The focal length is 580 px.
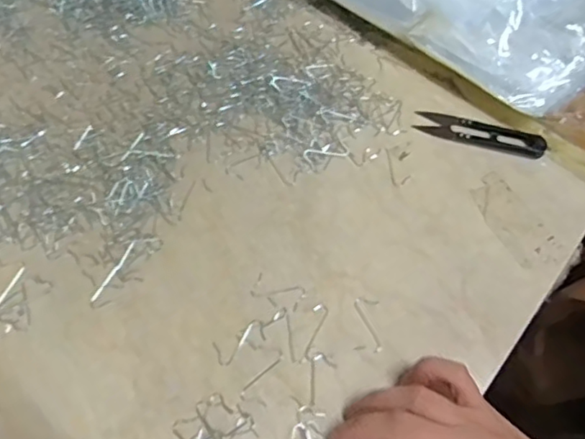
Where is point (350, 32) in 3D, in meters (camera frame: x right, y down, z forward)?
(0.053, -0.170, 0.503)

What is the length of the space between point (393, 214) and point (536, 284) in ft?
0.360

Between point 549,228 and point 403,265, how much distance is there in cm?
11.5

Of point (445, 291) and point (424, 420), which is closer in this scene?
point (424, 420)

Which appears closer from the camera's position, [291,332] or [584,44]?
[291,332]

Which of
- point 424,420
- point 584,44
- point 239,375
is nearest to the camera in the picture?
point 424,420

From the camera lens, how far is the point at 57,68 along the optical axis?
478 millimetres

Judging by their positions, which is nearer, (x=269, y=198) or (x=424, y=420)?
(x=424, y=420)

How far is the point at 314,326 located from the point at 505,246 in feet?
0.491

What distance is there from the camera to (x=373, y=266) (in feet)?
1.349

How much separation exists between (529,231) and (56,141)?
14.26 inches

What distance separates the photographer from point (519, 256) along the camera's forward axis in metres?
0.416

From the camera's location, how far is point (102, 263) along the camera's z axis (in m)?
0.408

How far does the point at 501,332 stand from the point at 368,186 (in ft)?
0.449

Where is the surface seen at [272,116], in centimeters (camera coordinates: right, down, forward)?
(-1.5, -8.5, 46.1)

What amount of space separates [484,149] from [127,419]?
0.313 metres

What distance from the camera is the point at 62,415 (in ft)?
1.200

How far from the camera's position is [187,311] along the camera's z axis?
0.396m

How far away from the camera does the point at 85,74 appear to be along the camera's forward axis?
18.74 inches

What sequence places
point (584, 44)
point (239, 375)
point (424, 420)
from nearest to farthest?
point (424, 420) < point (239, 375) < point (584, 44)

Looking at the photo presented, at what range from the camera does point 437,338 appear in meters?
0.391

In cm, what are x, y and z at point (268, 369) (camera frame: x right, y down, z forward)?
(-1.4, 9.0, 38.2)

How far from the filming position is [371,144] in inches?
17.86
